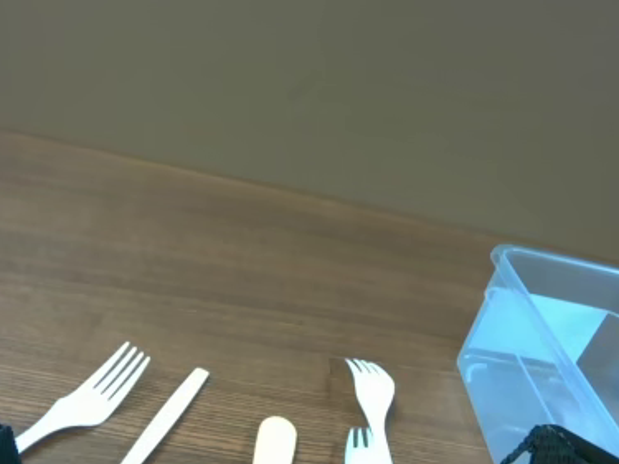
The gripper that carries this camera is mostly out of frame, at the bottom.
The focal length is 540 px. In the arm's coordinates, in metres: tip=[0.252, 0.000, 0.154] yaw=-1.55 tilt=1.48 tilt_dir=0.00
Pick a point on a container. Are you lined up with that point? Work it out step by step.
Container: at (593, 359)
Going straight down, the gripper lands: below the image
Gap right in the image ≈ 0.287 m
Gap up in the image ≈ 0.253 m
Image right, in the arm's axes = (cos(yaw), sin(yaw)) = (cos(-1.55), sin(-1.55)) = (0.021, -1.000)
Image up, in the arm's axes = (-sin(yaw), cos(yaw)) = (1.000, 0.021)
Move = gap right × image right + gap up × image up = 0.287 × (0.021, -1.000) + 0.253 × (1.000, 0.021) = (0.259, -0.282) m
New position = tip + move = (0.252, 0.000) + (0.259, -0.282) = (0.511, -0.282) m
Distance to move = √(0.259² + (-0.282)²) = 0.383 m
Lined up (within 0.02 m)? 0.383 ≥ 0.02, so no
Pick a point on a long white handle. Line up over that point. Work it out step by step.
Long white handle: at (179, 402)
Going straight down, the gripper lands: below the image
Gap right in the image ≈ -0.021 m
Gap up in the image ≈ 0.165 m
Image right, in the arm's axes = (cos(yaw), sin(yaw)) = (cos(-1.55), sin(-1.55)) = (0.021, -1.000)
Image up, in the arm's axes = (-sin(yaw), cos(yaw)) = (1.000, 0.021)
Move = gap right × image right + gap up × image up = -0.021 × (0.021, -1.000) + 0.165 × (1.000, 0.021) = (0.165, 0.024) m
New position = tip + move = (0.252, 0.000) + (0.165, 0.024) = (0.417, 0.024) m
Distance to move = √(0.165² + 0.024²) = 0.167 m
Lined up before moving (within 0.02 m)? 0.167 ≥ 0.02, so no
